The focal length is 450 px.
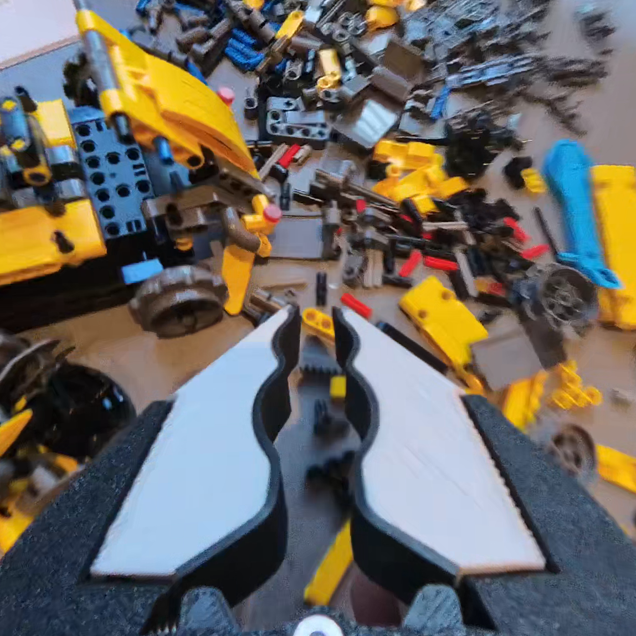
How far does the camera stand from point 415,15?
28.0cm

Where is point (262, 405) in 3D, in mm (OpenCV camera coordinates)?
(-12, 19, 93)

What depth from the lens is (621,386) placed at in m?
0.22

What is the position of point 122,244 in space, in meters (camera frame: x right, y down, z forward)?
(-0.080, -0.028, 0.186)

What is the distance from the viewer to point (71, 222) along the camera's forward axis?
0.564 feet

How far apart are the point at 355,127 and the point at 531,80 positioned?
0.12 meters

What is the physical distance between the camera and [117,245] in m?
0.18

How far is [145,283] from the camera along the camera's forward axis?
0.17 metres

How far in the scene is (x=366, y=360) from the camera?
0.11 metres

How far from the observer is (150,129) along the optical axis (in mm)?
151

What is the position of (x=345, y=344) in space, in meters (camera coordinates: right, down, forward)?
(0.008, 0.009, 0.127)

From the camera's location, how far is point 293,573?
0.17 m

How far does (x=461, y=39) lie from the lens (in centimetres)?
27.1
